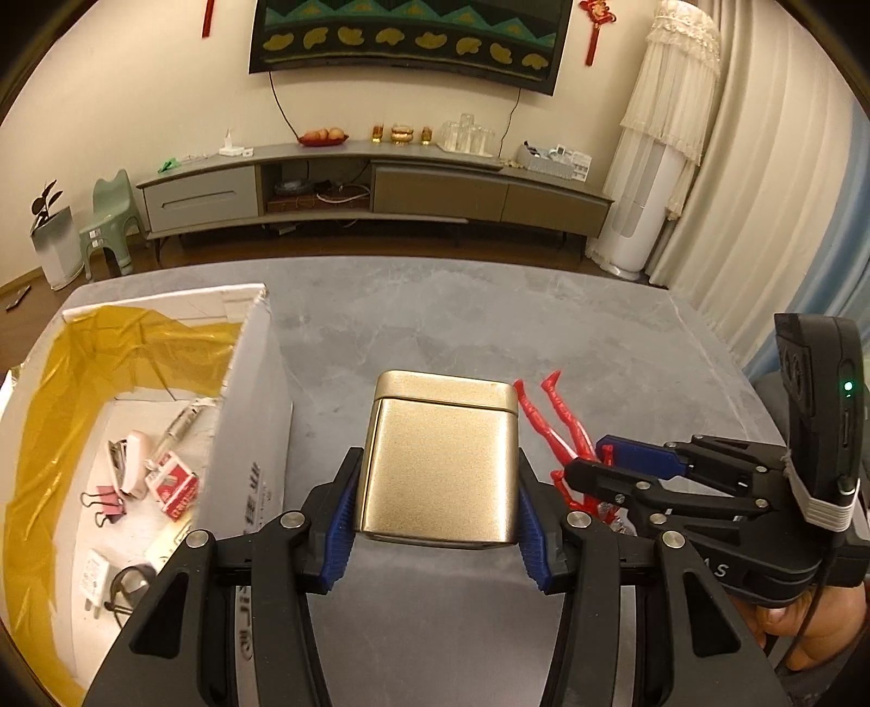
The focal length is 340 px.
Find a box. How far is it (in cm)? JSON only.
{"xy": [237, 440], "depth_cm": 13.5}
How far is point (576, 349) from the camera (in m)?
0.39
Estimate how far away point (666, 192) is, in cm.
125.0
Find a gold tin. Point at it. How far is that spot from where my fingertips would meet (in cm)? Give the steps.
Where the fingertips would meet: at (434, 455), depth: about 13.1 cm
Gold tin: at (442, 440), depth: about 9.4 cm
Ahead = object depth - fingertip depth = 9.4 - 13.1 = -3.7 cm
Right of the fingertips: about 0.2 cm
Down from the fingertips: about -1.4 cm
Straight-line distance = sqrt(ahead^2 + right^2 + down^2) = sqrt((-3.7)^2 + 0.2^2 + (-1.4)^2) = 4.0 cm
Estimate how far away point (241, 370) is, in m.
0.15
